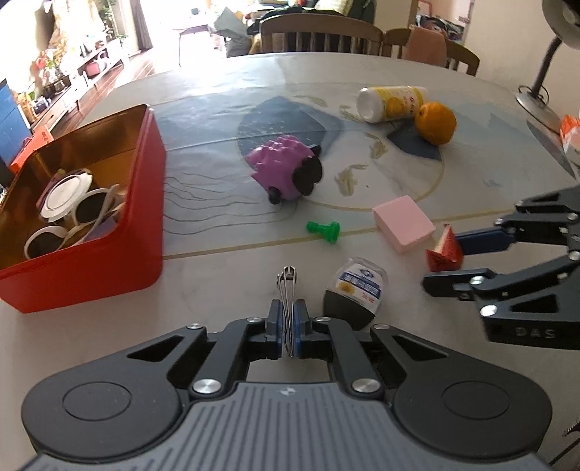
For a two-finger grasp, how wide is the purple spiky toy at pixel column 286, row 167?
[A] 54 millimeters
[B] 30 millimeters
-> [A] 54 millimeters
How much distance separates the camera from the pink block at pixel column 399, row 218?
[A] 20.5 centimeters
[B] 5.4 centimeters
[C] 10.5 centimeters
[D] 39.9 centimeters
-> [A] 20.5 centimeters
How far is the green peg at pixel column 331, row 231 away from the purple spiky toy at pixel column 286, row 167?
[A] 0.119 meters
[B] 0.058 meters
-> [B] 0.058 meters
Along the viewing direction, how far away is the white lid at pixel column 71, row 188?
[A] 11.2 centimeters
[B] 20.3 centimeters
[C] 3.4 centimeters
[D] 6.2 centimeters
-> [B] 20.3 centimeters
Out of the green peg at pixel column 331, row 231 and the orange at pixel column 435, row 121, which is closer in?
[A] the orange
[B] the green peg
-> [B] the green peg
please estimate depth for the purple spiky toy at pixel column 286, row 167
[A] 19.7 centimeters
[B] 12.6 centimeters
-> [A] 19.7 centimeters
